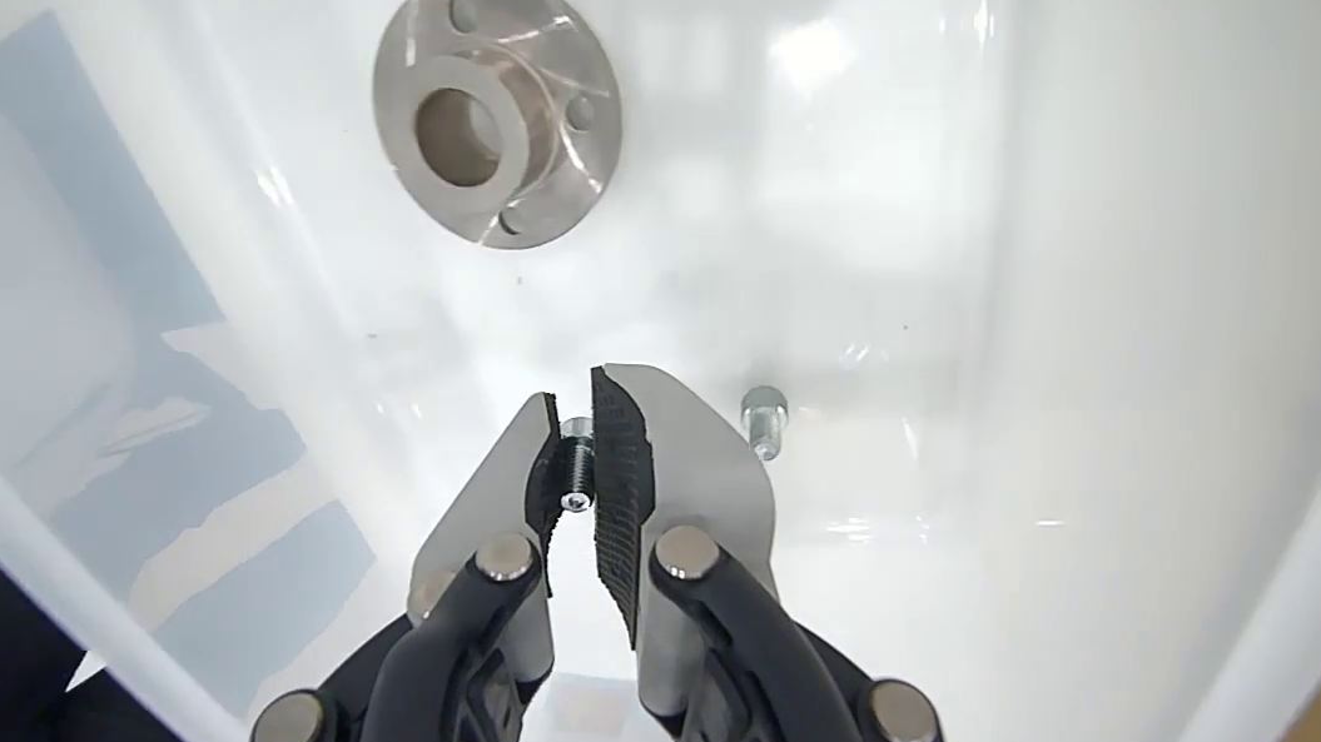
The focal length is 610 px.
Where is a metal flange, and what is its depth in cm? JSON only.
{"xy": [497, 108], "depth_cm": 11.1}
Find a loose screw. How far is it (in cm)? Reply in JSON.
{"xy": [764, 419], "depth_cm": 15.7}
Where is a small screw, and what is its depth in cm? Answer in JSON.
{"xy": [572, 469], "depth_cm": 12.0}
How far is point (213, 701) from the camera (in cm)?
13.8
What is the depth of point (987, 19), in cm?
10.6
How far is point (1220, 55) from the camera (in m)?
0.099
